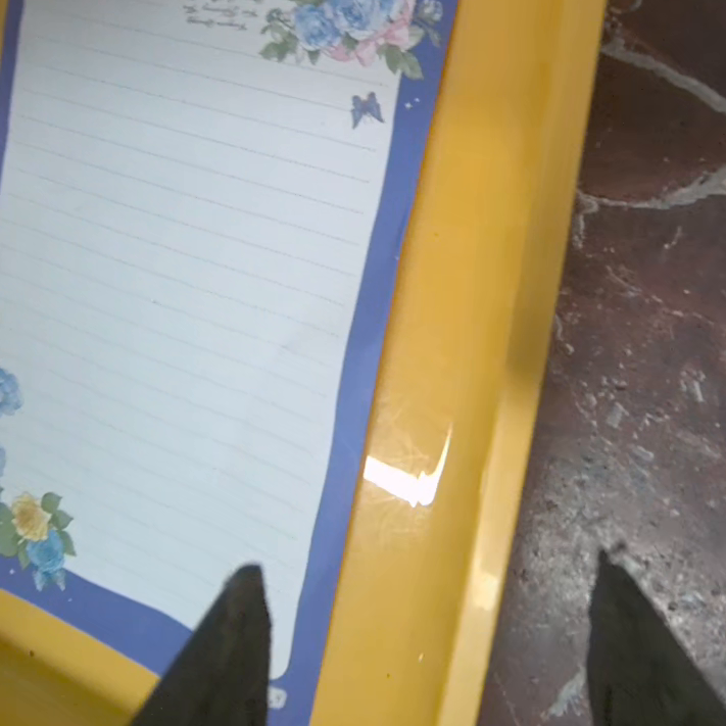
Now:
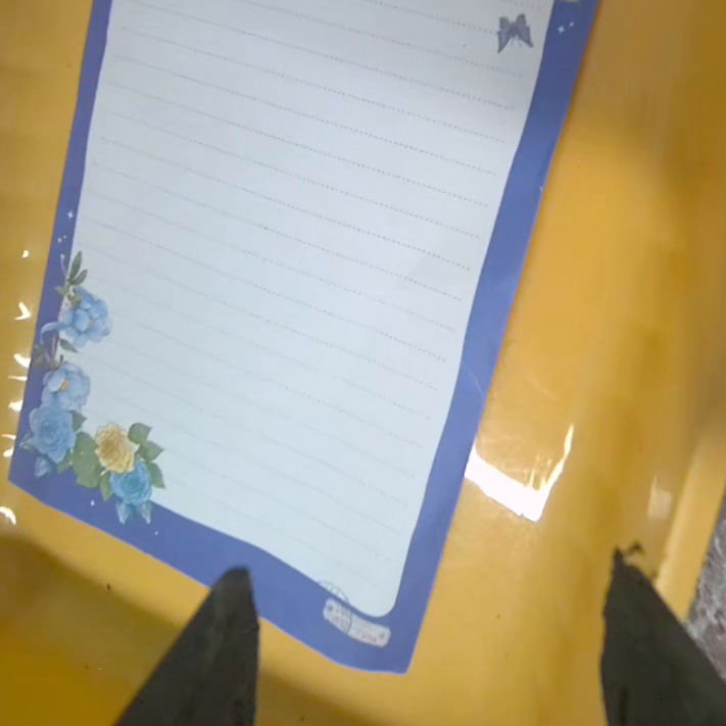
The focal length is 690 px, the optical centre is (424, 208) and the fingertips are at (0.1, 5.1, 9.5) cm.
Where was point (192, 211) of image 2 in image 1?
[89, 287]
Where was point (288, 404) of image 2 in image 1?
[183, 472]
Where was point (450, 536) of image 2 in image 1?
[338, 598]
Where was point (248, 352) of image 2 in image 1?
[145, 422]
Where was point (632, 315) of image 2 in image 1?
[487, 374]
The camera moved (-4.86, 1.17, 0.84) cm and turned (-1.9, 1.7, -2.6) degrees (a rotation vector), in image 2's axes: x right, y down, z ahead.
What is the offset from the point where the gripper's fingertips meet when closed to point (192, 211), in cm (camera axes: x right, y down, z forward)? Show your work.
In image 1: (89, 287)
Lens distortion: small
Corrected for the turn = (89, 287) rotated by (1.9, -1.7, 2.6) degrees = (62, 249)
Parallax in x = 62 - 192 = -130 px
Pixels from centre = 62 - 424 = -362 px
Depth = (focal length * move right - pixels from centre * move ahead) / parallax = (690 * (-4.86) - (-362) * 0.84) / (-130) = (-3353.4 - (-304.08)) / (-130) = -3049.32 / (-130) = 23.5 cm
Right of the camera = (x - centre x) * depth / focal length = (192 - 424) * 23.5 / 690 = -7.9 cm
Down from the camera = (y - centre y) * depth / focal length = (211 - 208) * 23.5 / 690 = 0.1 cm
Offset = (right, down, depth) - fingertips = (-7.9, 0.1, 23.5) - (0.1, 5.1, 9.5) = (-8.0, -5.0, 14.0) cm
Between the fingers? no
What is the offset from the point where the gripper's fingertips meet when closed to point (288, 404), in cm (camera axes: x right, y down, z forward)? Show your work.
In image 1: (183, 472)
Lens distortion: small
Corrected for the turn = (183, 472) rotated by (1.9, -1.7, 2.6) degrees = (152, 437)
Parallax in x = 152 - 288 = -136 px
Pixels from centre = 152 - 424 = -272 px
Depth = (focal length * move right - pixels from centre * move ahead) / parallax = (690 * (-4.86) - (-272) * 0.84) / (-136) = (-3353.4 - (-228.48)) / (-136) = -3124.92 / (-136) = 23.0 cm
Right of the camera ~ -4.5 cm
Down from the camera ~ 6.1 cm
Offset = (right, down, depth) - fingertips = (-4.5, 6.1, 23.0) - (0.1, 5.1, 9.5) = (-4.6, 1.0, 13.5) cm
Between the fingers? no
